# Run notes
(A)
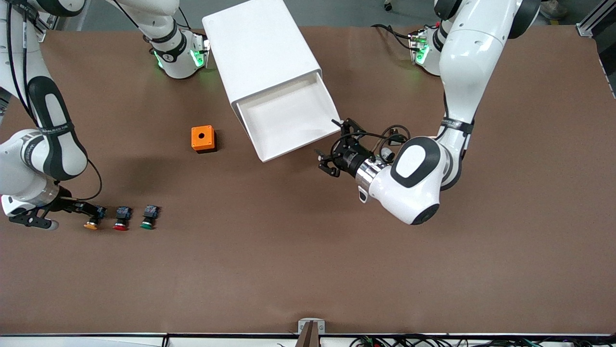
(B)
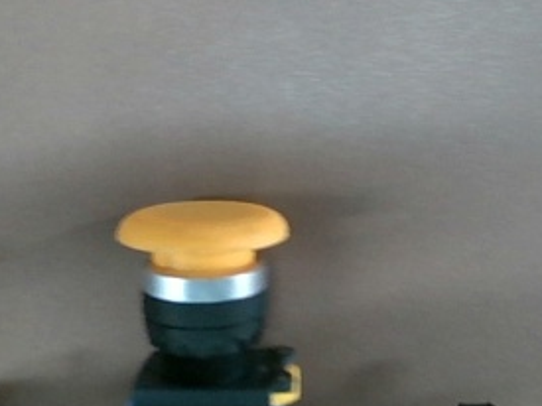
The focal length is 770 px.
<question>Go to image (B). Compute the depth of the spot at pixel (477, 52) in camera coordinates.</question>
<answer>19.3 cm</answer>
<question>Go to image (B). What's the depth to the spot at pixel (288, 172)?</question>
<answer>19.8 cm</answer>
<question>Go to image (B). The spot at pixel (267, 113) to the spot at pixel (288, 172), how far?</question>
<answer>1.6 cm</answer>
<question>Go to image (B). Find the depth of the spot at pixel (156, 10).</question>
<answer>19.4 cm</answer>
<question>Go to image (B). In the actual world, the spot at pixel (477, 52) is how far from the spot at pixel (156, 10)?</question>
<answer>8.4 cm</answer>
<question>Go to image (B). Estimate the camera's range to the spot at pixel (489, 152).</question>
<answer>19.6 cm</answer>
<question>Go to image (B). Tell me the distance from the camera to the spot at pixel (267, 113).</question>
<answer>19.7 cm</answer>
